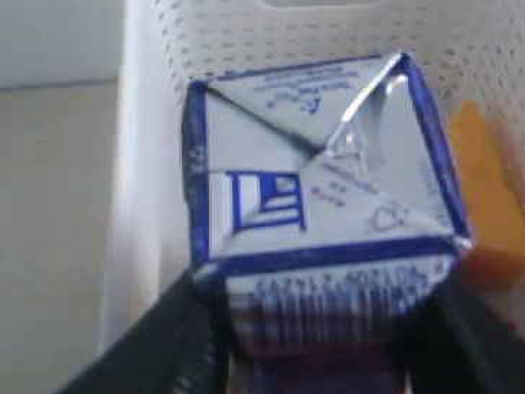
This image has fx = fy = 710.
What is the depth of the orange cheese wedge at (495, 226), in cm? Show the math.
Real size ≈ 6.6 cm
Opposite edges: (484, 118), (503, 291)
Apparent size = sqrt((503 - 484)^2 + (291 - 118)^2) = 174 px
Distance from the camera = focal length * real size / apparent size = 710 * 6.6 / 174 = 26.9 cm
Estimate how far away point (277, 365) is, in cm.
10.5
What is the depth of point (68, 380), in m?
0.240
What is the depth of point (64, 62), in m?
0.309
